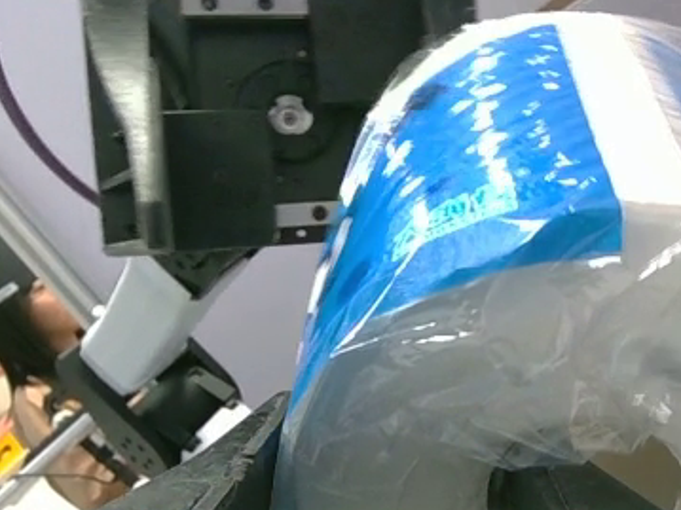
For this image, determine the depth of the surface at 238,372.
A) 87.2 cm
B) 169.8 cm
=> A
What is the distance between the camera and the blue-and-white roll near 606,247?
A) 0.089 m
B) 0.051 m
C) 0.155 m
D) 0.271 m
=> A
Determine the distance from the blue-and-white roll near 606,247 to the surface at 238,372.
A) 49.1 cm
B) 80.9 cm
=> B
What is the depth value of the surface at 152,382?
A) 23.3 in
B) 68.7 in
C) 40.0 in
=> A
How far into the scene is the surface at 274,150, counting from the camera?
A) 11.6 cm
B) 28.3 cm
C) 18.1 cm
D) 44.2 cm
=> B
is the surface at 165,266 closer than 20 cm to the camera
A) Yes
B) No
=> B
